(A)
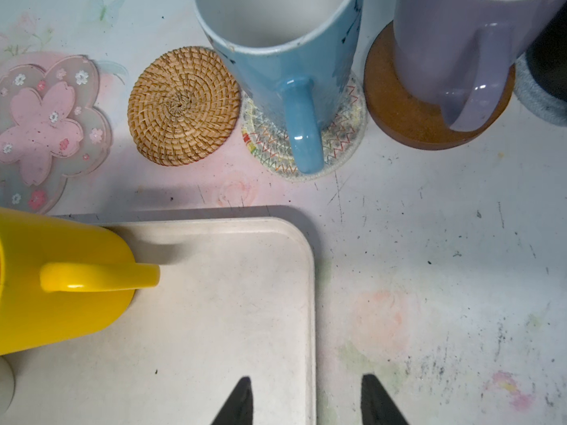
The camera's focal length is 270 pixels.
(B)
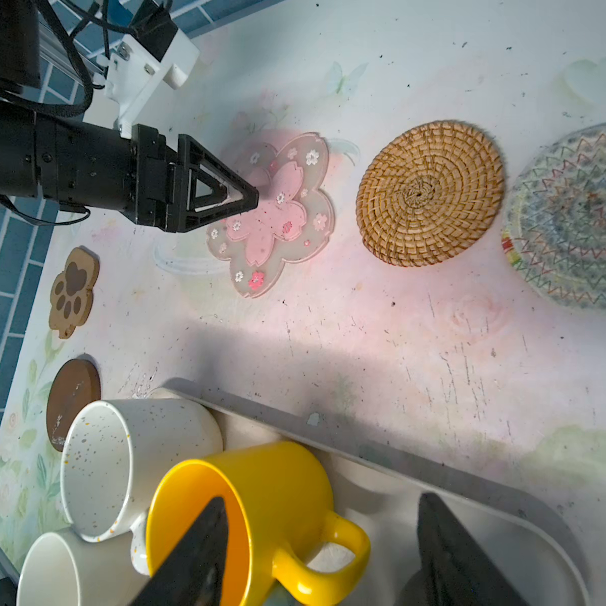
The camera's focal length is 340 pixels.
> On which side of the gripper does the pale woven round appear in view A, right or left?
Left.
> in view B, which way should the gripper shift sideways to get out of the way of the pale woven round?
Left.
